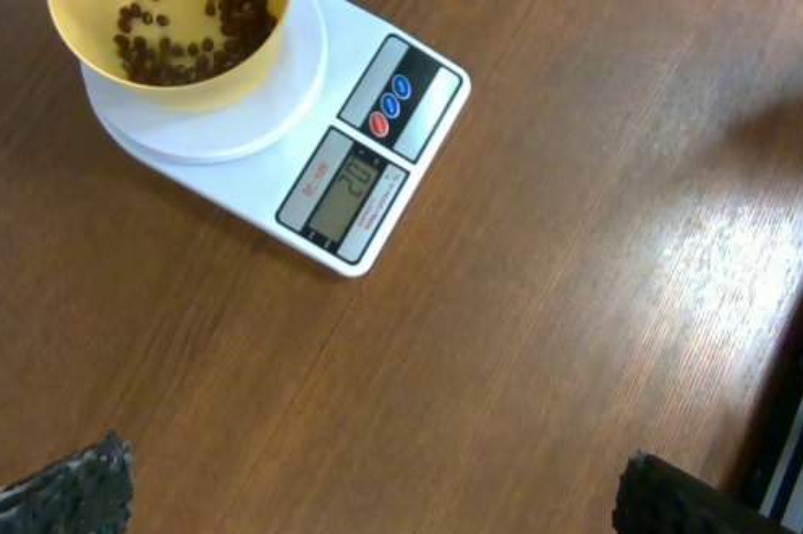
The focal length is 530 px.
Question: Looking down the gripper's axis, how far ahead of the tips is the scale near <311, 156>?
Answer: Estimated 24.4 cm.

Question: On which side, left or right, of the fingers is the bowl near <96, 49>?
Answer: Left, no doubt.

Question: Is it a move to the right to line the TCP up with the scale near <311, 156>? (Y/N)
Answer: N.

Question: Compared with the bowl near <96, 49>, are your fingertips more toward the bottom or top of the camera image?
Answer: The fingertips are closer to the bottom edge than the bowl near <96, 49>.

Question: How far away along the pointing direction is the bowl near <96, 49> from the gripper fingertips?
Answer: About 22.9 cm.

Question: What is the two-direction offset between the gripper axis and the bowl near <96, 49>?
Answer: It's 14.9 cm to the left and 6.7 cm up.

